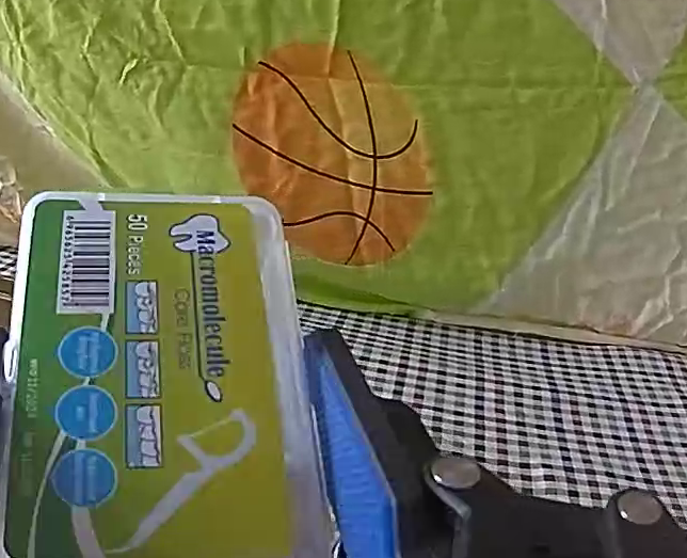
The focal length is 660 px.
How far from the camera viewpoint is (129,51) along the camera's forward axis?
0.448m

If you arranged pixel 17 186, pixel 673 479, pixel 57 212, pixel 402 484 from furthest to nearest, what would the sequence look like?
pixel 17 186 > pixel 673 479 > pixel 57 212 > pixel 402 484

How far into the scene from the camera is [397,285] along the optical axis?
50.5cm

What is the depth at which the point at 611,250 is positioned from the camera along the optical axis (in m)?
0.489

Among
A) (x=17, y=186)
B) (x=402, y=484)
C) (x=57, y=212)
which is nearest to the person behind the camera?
(x=402, y=484)

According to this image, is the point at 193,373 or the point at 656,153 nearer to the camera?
the point at 193,373

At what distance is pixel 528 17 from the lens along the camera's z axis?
0.437m

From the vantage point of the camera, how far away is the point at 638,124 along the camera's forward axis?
0.459 meters

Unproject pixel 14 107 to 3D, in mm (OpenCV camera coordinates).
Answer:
(-273, -142, 485)

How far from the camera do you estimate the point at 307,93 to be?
456 millimetres

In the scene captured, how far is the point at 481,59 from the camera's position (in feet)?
1.466

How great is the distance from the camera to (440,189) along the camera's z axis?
1.561 feet

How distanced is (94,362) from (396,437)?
1.91 inches

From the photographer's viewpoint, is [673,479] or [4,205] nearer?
[673,479]

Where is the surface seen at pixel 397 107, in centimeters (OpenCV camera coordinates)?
(4.1, -12.0, 45.8)

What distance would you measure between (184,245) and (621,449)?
0.358m

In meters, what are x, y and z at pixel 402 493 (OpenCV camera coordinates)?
(0.009, 0.028, 0.083)

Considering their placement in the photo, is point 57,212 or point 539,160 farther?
point 539,160

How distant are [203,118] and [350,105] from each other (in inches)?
4.29

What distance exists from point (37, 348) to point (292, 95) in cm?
38.7

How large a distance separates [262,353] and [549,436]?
33.0 cm

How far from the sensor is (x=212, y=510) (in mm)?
92

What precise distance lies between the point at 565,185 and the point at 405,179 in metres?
0.125
